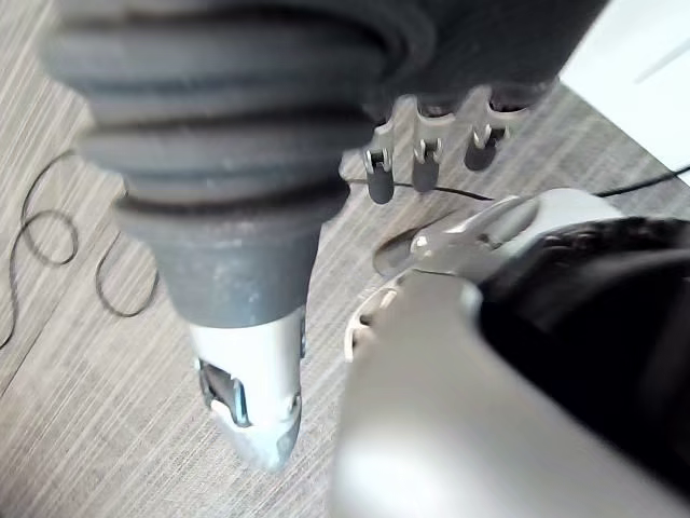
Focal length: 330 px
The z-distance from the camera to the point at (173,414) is 27.9 inches.
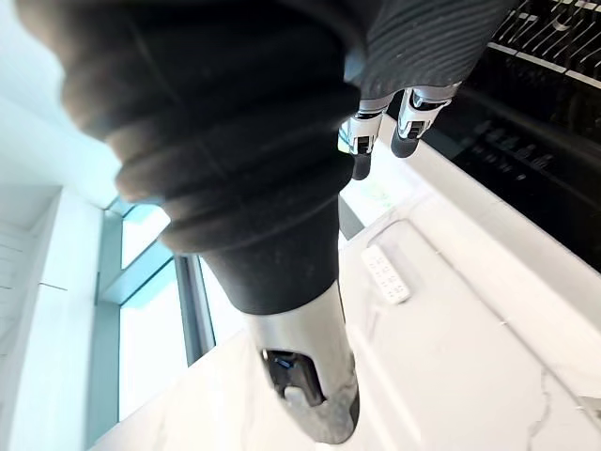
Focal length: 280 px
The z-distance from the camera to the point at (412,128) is 6.6 inches.
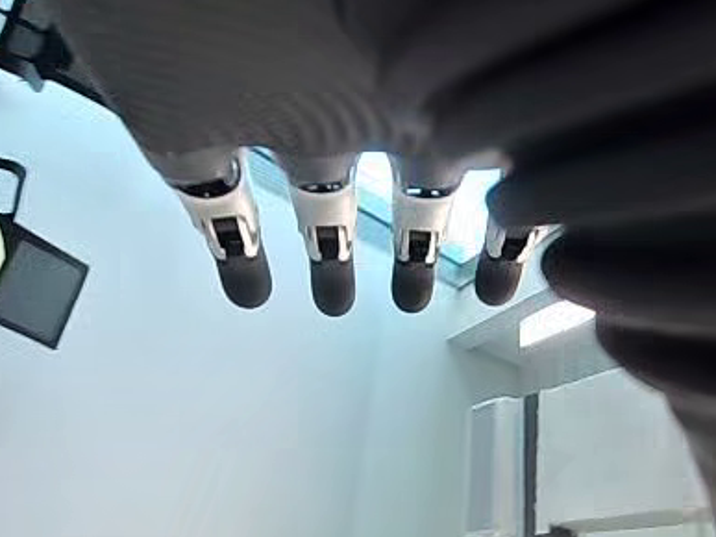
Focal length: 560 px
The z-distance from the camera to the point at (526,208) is 2.9 inches.
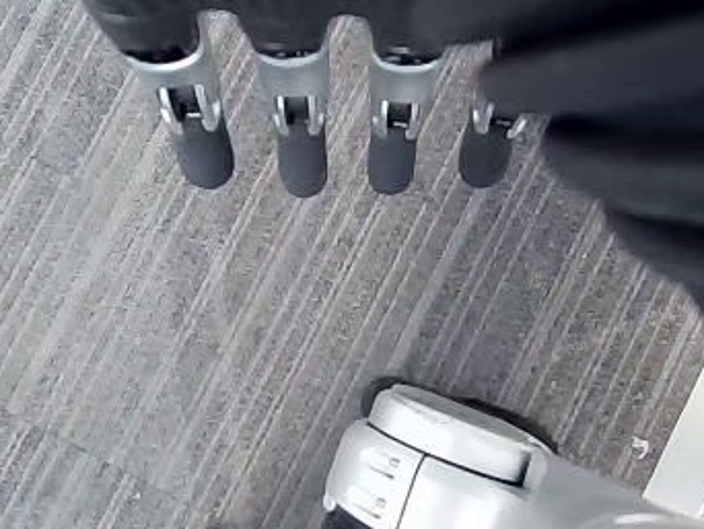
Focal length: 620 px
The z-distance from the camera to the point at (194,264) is 23.0 inches.
